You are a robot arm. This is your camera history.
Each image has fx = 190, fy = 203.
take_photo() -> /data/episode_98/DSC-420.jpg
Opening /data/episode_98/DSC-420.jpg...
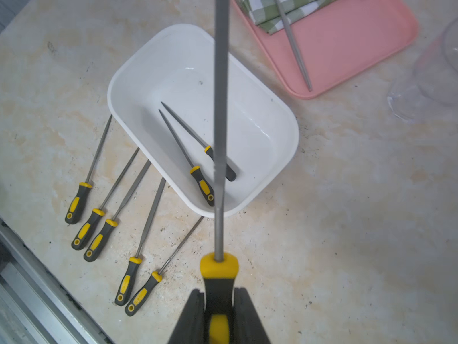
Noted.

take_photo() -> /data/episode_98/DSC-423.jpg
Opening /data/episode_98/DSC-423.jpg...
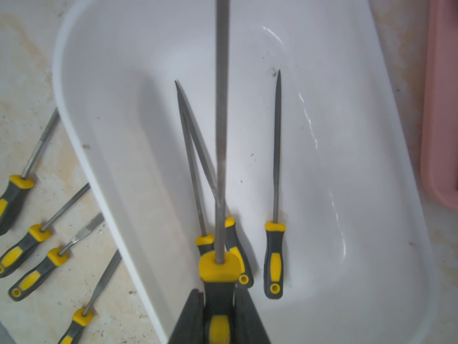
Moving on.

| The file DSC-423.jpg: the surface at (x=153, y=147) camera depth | 15.5 centimetres |
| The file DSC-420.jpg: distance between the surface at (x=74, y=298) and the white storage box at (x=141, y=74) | 32.4 centimetres |
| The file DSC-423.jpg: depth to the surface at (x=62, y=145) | 17.5 centimetres |
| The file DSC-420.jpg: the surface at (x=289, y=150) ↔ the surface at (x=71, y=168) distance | 34.0 centimetres |
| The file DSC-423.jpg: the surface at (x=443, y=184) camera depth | 16.0 centimetres |
